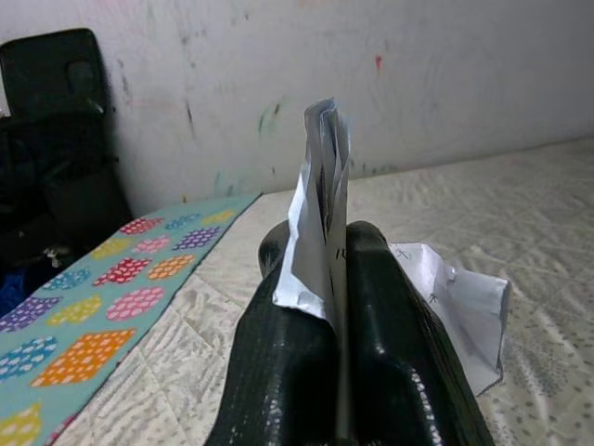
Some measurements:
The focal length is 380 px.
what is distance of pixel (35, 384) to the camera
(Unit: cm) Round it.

Approximately 65 centimeters

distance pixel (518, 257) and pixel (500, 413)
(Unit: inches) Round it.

Approximately 14 inches

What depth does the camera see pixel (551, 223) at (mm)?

Approximately 755 millimeters

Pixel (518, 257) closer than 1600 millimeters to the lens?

Yep

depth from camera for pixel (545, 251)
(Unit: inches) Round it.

Approximately 26 inches

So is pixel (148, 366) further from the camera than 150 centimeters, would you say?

Nope

